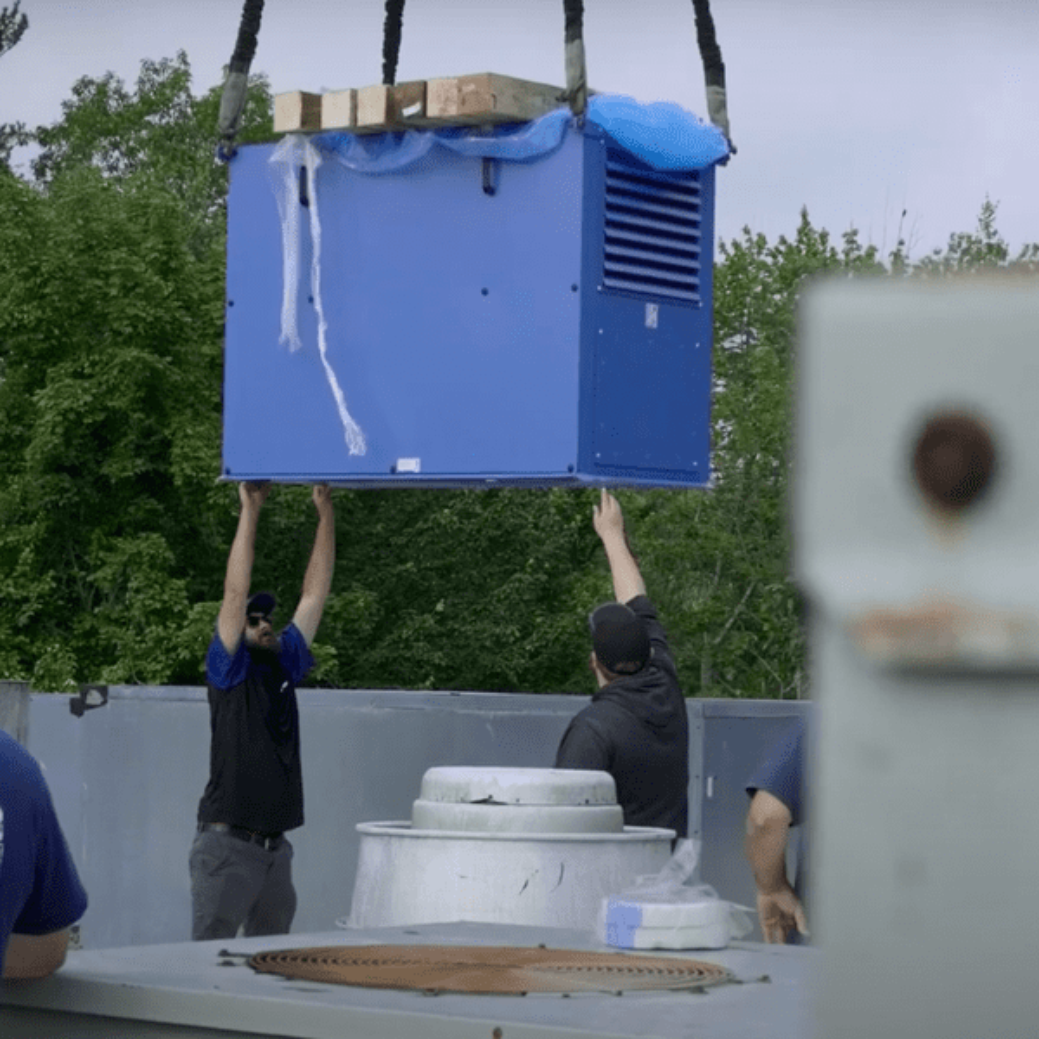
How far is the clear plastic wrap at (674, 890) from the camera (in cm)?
579.5
